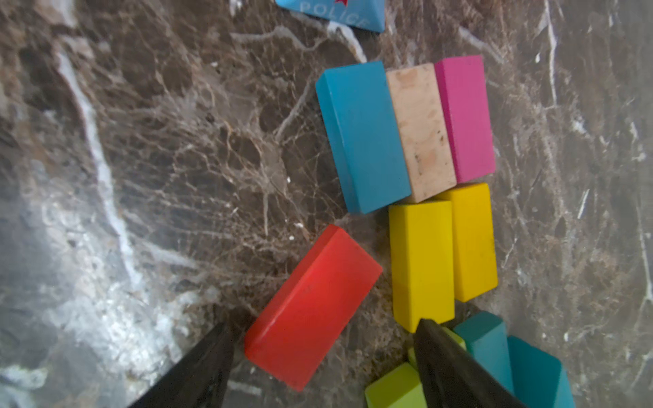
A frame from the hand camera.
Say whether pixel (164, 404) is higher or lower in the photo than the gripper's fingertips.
Lower.
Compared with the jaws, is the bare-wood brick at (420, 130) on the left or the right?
Right.
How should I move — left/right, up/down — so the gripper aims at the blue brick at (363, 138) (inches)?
Right by 0.6 inches and up by 2.6 inches.
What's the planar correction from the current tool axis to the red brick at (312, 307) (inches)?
Left by 0.2 inches and up by 0.4 inches.
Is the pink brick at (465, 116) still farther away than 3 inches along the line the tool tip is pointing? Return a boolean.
False
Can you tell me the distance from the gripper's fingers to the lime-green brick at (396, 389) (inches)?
2.3 inches.
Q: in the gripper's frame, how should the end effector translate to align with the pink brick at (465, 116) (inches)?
Right by 2.9 inches and up by 2.8 inches.
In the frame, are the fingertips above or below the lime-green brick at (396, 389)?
Above.
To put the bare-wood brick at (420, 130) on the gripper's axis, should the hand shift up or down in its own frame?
Up.
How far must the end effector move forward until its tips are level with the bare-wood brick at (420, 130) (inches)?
2.1 inches.
